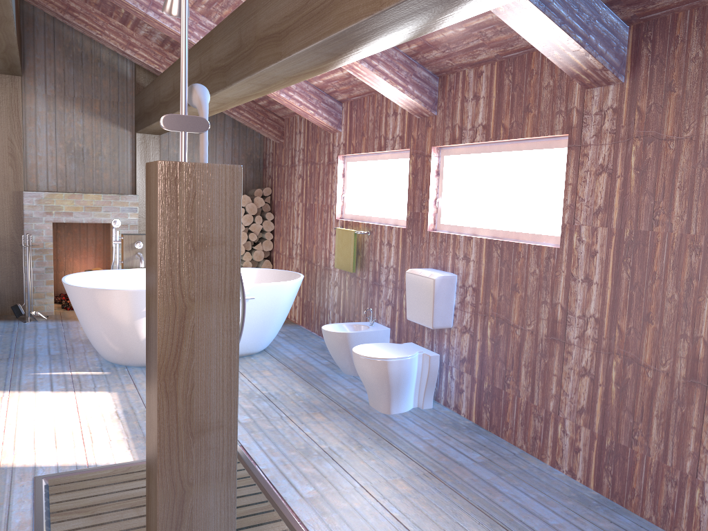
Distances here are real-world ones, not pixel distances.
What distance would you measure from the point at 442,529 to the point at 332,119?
3.82 meters

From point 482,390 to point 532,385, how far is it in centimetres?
46

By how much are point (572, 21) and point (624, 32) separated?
32cm

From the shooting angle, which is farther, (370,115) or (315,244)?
(315,244)

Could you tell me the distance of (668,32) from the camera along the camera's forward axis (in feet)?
8.58

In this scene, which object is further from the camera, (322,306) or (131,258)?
(322,306)

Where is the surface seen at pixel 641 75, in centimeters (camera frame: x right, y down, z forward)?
(128, -85, 273)

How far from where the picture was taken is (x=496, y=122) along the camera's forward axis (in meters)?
3.62

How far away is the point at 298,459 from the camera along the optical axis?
10.6ft

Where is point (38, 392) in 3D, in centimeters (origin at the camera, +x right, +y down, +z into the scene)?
(-212, 85, 411)

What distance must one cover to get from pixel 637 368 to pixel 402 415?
5.25 feet

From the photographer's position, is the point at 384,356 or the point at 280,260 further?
the point at 280,260

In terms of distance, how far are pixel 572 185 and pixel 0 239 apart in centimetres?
573

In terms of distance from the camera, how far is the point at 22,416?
12.1 feet

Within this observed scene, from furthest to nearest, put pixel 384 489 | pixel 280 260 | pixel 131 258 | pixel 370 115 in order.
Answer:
pixel 280 260
pixel 131 258
pixel 370 115
pixel 384 489

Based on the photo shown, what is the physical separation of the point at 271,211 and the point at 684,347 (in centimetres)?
542

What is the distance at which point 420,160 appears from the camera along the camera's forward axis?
172 inches

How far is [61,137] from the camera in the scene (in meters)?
6.54

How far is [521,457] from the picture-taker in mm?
3371

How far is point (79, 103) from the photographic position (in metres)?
6.58

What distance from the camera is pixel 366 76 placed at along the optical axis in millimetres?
4039

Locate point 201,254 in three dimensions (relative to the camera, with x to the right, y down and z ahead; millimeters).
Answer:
(-472, -35, 1897)

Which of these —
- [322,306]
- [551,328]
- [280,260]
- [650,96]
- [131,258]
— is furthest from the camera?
[280,260]
